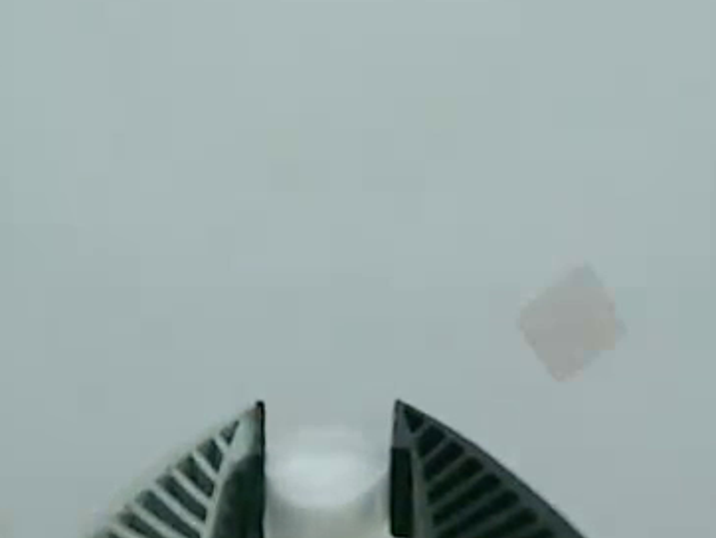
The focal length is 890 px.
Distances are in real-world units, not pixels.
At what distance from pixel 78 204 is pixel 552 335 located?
29.7 cm

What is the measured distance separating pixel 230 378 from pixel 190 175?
124 millimetres

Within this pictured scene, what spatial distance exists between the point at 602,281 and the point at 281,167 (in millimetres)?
215

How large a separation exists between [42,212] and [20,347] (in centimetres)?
7.9

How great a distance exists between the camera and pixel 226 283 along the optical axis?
0.53 m

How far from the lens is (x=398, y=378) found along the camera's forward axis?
0.56m

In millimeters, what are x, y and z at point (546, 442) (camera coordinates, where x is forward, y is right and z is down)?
(577, 124, 113)

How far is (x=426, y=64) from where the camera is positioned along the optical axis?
1.720 feet

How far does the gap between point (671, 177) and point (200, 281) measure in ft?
0.98

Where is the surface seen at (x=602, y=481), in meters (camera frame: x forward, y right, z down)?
(0.587, 0.163, 0.142)

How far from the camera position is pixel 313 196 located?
52.8 cm

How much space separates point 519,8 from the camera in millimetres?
528

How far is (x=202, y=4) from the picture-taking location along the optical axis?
50.1 centimetres

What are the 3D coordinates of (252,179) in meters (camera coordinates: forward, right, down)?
(0.521, -0.061, -0.052)

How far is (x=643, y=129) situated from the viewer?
55.0 centimetres

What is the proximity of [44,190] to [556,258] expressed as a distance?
0.30 meters

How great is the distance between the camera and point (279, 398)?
1.802 ft

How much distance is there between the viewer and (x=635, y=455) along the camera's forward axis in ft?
1.93
